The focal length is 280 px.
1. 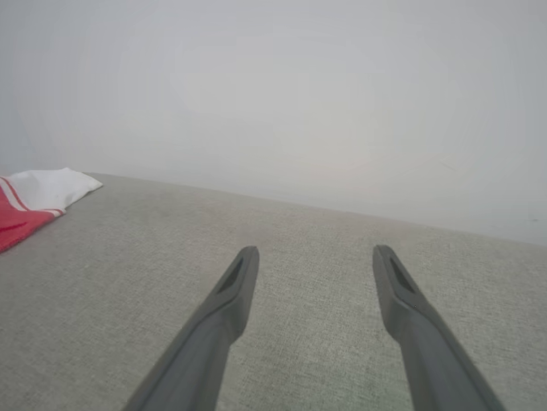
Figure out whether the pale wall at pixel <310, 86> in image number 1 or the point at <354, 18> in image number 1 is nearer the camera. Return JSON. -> {"result": "point at <354, 18> in image number 1"}
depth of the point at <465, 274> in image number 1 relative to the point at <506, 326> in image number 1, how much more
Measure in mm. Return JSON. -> {"result_mm": 45}
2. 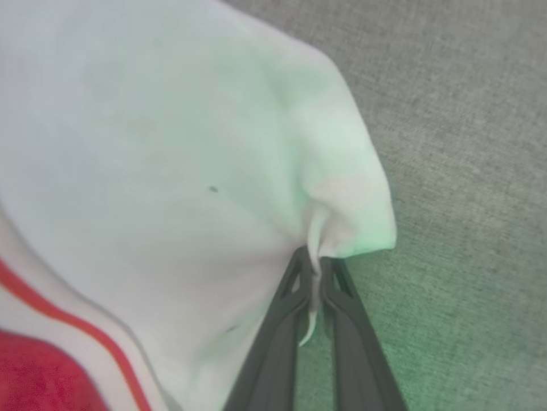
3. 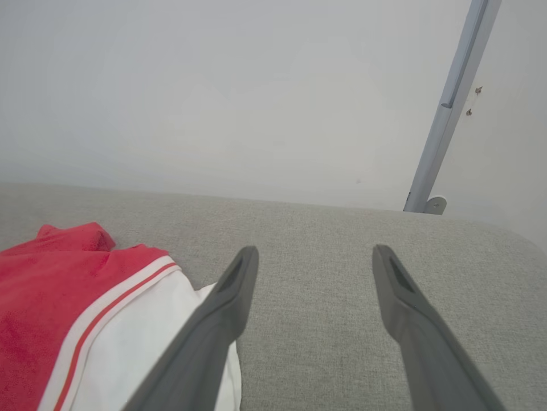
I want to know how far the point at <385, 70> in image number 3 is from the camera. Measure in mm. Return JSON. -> {"result_mm": 381}
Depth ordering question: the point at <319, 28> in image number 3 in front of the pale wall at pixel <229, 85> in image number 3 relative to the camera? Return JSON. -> {"result": true}
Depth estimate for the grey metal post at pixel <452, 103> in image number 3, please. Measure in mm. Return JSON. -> {"result_mm": 416}
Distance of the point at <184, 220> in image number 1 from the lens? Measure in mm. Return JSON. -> {"result_mm": 329}
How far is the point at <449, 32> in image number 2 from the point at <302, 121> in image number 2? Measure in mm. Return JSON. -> {"result_mm": 69}
